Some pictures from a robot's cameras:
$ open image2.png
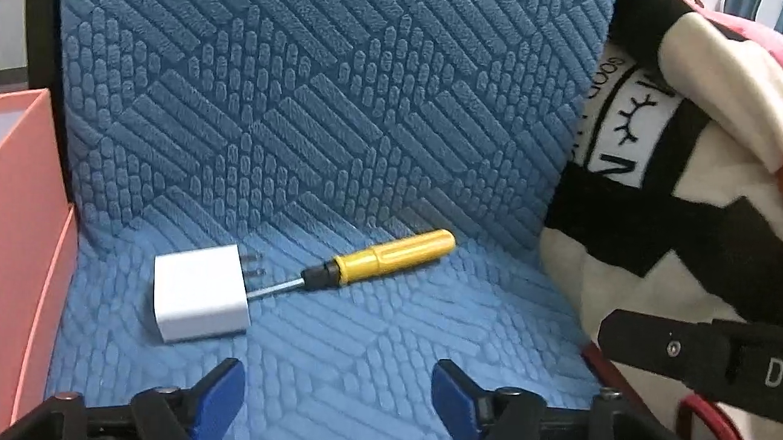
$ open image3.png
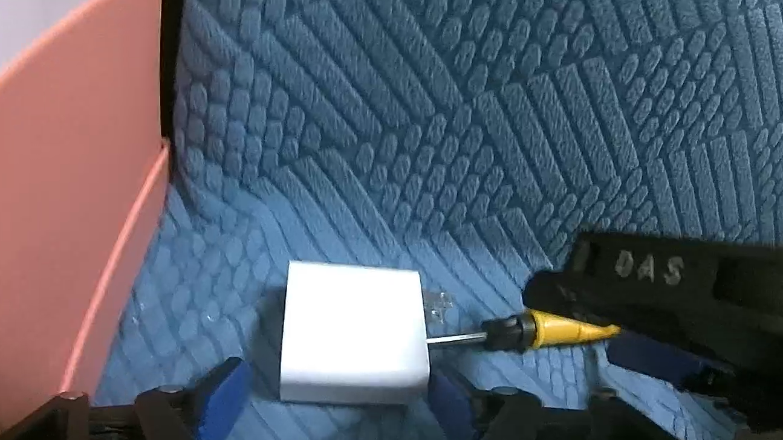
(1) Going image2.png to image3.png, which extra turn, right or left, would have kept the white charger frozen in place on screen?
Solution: right
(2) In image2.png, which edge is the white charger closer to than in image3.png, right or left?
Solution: left
